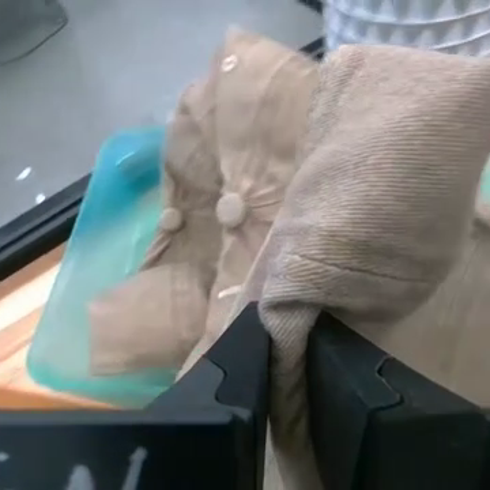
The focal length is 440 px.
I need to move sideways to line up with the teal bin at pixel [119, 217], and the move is 11.1 cm left.
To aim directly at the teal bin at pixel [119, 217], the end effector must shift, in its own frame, down.
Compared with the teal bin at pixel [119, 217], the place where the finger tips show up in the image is lower.
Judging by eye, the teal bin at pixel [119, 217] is 35.2 cm from the camera.
